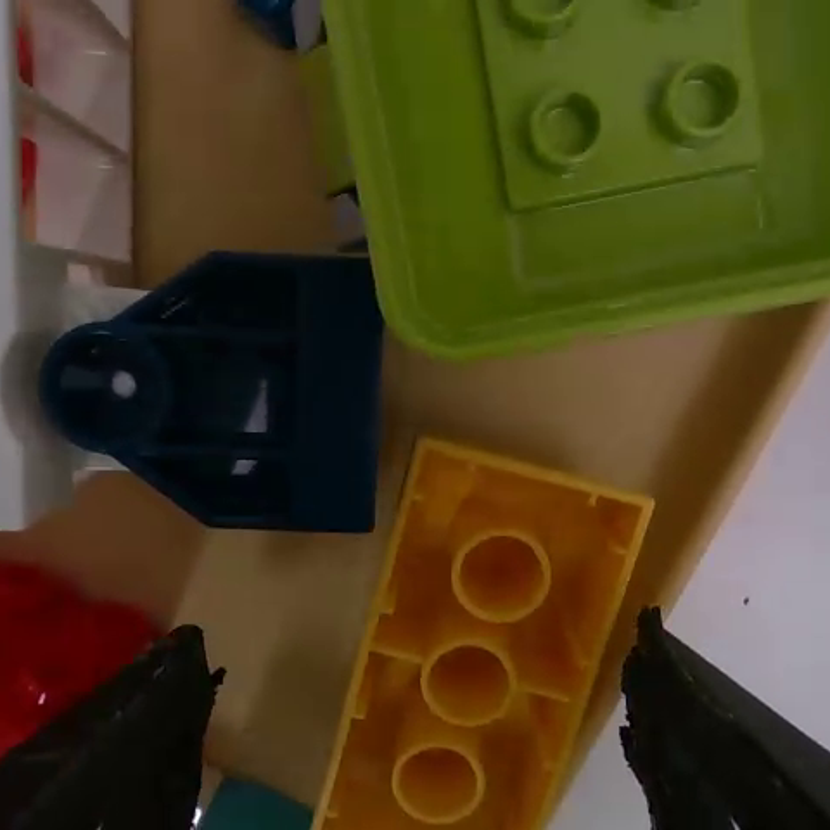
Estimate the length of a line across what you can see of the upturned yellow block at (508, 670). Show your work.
Physical span ≈ 3.1 cm
Opposite edges: (368, 631), (588, 693)
Span in pixels = sqrt((588 - 368)^2 + (693 - 631)^2) = 229 px
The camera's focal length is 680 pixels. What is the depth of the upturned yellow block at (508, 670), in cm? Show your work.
Depth = focal length * physical span / span in pixels = 680 * 3.1 / 229 = 9.2 cm
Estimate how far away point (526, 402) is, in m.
0.11
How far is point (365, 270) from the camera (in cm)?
7.8
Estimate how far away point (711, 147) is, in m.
0.08
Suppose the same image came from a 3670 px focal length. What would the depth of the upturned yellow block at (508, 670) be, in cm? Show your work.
Depth = focal length * physical span / span in pixels = 3670 * 3.1 / 229 = 49.7 cm
